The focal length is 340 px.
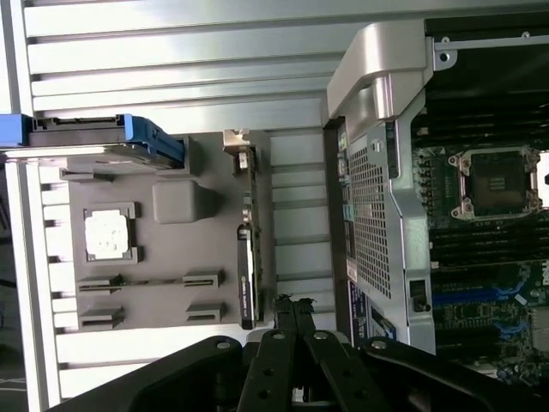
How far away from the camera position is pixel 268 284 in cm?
36.5

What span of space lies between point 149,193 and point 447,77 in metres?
0.30

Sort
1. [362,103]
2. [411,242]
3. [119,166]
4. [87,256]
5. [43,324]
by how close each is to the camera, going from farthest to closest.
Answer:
[43,324] → [87,256] → [119,166] → [362,103] → [411,242]

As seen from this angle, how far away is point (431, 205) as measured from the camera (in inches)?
13.92

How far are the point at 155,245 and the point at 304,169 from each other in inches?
7.17

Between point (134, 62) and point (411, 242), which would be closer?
point (411, 242)

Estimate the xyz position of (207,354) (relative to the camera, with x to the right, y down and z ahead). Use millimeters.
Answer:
(-19, 41, 95)

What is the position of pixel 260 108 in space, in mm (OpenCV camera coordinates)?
(-14, -111, 369)

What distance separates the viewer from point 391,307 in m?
0.23

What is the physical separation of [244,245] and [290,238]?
0.09 m

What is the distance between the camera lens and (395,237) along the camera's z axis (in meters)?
0.21

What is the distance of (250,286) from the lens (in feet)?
0.96

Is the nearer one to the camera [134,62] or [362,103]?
[362,103]

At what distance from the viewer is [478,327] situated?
360mm

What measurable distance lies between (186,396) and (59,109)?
388mm

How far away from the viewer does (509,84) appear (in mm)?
307

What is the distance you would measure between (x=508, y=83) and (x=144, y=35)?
1.214 ft

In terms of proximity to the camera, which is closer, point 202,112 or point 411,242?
point 411,242

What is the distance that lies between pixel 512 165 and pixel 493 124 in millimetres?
47

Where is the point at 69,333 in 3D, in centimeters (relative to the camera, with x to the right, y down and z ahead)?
(-22.9, 13.9, 37.6)

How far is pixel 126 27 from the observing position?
366 mm

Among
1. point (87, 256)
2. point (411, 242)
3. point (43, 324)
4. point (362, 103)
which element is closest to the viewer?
point (411, 242)

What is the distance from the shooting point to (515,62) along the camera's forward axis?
0.24 meters
